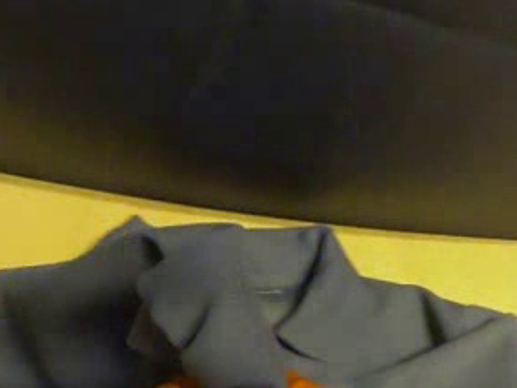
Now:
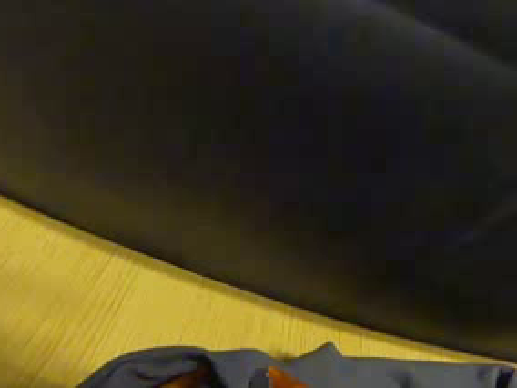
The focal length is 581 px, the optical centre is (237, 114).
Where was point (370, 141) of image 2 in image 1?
[78, 36]
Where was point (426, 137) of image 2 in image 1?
[115, 23]
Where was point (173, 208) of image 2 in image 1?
out of view
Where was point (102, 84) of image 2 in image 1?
out of view
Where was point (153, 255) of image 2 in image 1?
out of view
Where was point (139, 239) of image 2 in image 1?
out of view
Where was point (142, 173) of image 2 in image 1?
out of view
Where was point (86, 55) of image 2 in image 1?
out of view
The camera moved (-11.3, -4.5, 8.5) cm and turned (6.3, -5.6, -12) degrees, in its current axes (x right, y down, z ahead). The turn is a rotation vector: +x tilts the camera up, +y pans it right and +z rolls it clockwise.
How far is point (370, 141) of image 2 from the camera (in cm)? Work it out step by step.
Match in image 1: (78, 36)
Lens distortion: too large to triangulate
Depth by eye ≈ 26.0 cm
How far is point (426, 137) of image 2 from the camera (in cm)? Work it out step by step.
Match in image 1: (115, 23)
Lens distortion: too large to triangulate
Depth by eye ≈ 25.1 cm
